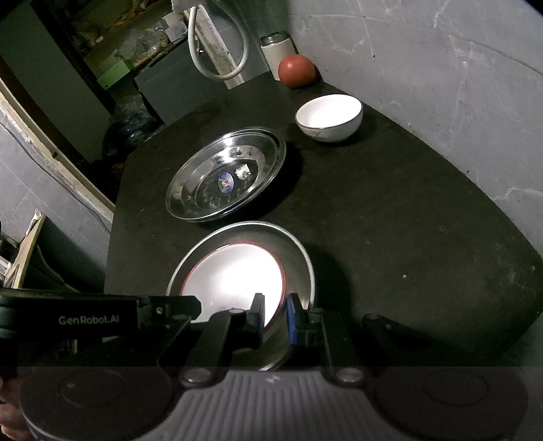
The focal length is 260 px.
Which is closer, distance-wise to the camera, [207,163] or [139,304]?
[139,304]

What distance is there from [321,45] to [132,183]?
462mm

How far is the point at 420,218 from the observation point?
0.22 m

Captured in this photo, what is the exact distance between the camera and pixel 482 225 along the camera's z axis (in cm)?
18.4

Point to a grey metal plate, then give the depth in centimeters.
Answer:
(299, 264), 17.4 centimeters

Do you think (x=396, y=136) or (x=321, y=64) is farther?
(x=321, y=64)

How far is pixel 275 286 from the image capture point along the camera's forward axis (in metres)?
0.17

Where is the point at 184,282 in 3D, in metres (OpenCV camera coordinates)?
(-0.069, 0.048, 0.192)

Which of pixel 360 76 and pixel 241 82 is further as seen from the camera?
pixel 241 82

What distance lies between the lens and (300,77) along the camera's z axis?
0.44 meters

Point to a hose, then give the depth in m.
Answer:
(192, 43), 0.571 m

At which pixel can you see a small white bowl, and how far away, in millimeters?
[328, 117], 331 millimeters

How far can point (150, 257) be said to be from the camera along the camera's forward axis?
12.91 inches

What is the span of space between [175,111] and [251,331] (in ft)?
4.21

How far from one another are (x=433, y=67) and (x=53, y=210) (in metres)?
1.27

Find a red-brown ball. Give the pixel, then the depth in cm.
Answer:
(296, 70), 43.1 cm

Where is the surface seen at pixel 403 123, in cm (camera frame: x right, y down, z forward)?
(17.5, -13.3, 29.8)

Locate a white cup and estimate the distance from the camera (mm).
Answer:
(276, 51), 464 mm

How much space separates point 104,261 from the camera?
110.5 cm

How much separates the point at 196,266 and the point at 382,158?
23.3cm

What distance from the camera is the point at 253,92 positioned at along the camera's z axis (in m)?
0.53

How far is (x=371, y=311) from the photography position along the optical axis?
18.7 cm
